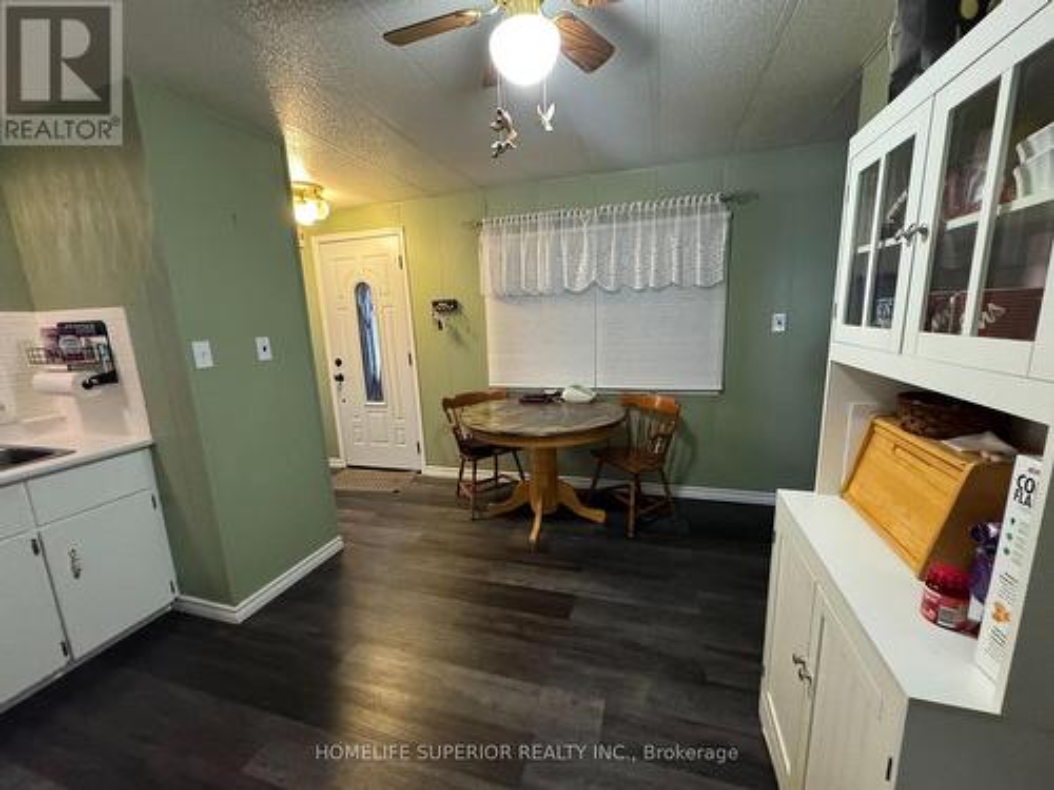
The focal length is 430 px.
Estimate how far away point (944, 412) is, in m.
1.087
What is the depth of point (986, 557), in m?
0.803
